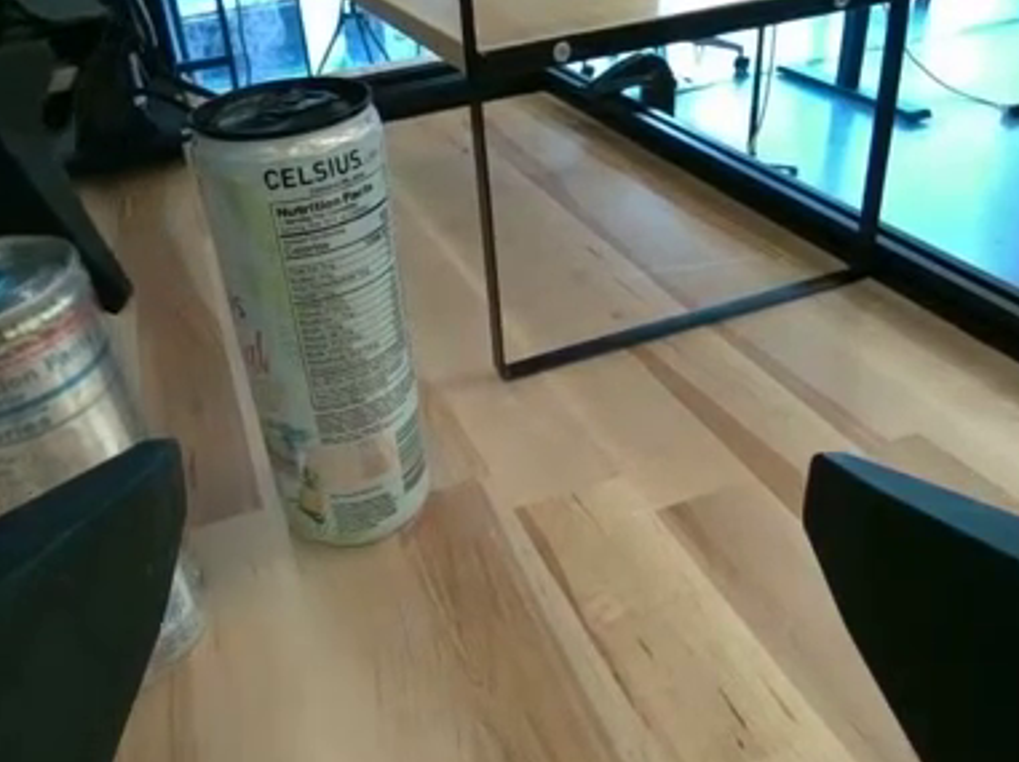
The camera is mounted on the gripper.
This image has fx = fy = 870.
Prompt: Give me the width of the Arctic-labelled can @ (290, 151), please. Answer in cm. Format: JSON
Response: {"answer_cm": 5.3}

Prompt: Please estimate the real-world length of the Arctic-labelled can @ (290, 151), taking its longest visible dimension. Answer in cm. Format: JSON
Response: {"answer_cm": 15.8}

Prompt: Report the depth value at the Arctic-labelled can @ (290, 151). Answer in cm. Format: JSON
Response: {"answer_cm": 23.7}

